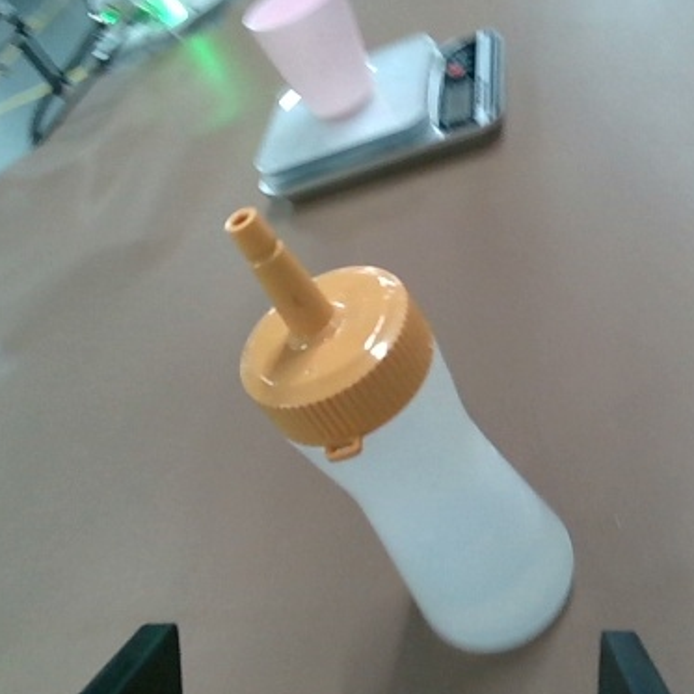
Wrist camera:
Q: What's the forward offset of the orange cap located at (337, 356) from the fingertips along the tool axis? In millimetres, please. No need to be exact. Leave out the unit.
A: 27
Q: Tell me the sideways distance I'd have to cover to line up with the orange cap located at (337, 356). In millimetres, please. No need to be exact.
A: left 16
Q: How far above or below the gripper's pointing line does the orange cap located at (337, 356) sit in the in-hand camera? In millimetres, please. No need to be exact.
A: up 64
